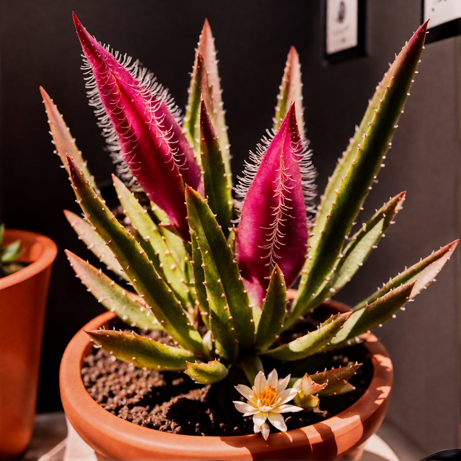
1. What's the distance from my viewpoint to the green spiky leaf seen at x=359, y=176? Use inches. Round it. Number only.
14
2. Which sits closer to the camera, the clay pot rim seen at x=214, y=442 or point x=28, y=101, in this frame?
clay pot rim seen at x=214, y=442
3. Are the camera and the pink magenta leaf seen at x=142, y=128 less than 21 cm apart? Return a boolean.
False
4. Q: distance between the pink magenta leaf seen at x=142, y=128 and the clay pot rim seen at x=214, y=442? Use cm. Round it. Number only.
16
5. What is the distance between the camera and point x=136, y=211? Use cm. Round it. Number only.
40
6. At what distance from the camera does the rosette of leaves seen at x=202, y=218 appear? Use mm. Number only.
336
